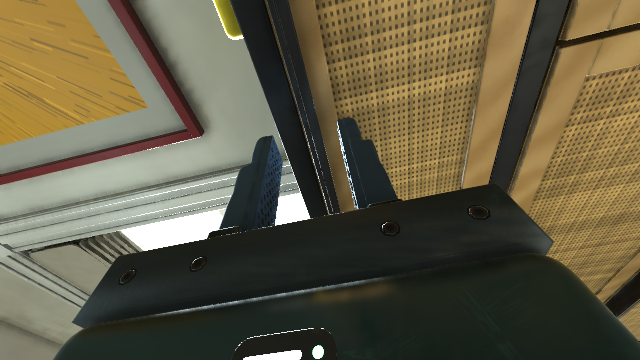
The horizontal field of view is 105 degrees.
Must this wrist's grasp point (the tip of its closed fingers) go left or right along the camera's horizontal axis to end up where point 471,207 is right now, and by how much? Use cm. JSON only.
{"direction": "right", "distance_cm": 4.3}

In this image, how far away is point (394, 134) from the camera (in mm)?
206

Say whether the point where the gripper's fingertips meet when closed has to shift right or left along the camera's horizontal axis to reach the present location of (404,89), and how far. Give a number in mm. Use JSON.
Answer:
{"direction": "right", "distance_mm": 70}

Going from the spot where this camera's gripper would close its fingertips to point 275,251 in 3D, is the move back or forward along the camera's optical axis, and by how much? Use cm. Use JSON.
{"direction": "back", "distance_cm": 8.8}

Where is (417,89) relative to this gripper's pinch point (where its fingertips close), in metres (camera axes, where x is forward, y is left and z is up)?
(0.033, -0.080, 0.044)

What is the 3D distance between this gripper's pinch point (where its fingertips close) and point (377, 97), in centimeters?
7.3

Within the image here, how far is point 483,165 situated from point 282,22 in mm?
208

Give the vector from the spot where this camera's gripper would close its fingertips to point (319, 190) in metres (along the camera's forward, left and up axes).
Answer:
(0.086, -0.007, -0.034)

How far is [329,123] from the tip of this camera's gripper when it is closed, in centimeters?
5.0

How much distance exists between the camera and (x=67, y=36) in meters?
0.506

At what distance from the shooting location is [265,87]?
0.175 m

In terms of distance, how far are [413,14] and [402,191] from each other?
15.0 centimetres

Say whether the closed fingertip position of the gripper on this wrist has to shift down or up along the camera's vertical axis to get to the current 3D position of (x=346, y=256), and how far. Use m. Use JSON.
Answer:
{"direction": "down", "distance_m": 0.041}

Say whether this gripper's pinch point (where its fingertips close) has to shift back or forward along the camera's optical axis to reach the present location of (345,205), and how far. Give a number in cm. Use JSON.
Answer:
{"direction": "forward", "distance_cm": 9.9}

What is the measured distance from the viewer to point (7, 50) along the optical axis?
516mm

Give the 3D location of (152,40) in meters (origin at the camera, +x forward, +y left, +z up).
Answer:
(0.529, 0.361, 0.300)

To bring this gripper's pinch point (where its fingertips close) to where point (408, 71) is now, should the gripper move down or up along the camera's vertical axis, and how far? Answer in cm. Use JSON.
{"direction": "up", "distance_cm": 5.4}

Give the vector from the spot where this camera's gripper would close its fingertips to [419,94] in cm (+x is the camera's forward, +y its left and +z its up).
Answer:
(3.6, -8.3, 4.1)

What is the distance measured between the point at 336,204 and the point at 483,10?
0.169 meters

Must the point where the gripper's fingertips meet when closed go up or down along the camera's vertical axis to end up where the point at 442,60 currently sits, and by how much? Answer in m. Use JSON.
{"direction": "up", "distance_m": 0.060}
